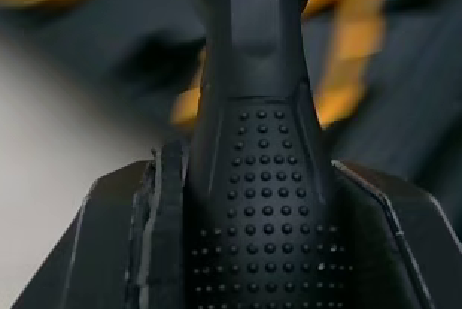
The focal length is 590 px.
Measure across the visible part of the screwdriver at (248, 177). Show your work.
Physical size ≈ 2.0 cm
Opposite edges: (187, 179), (334, 176)
Apparent size = √((334 - 187)² + (179 - 176)²) = 147 px
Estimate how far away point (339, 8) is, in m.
0.21
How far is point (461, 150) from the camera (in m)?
0.19
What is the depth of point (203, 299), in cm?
7.3
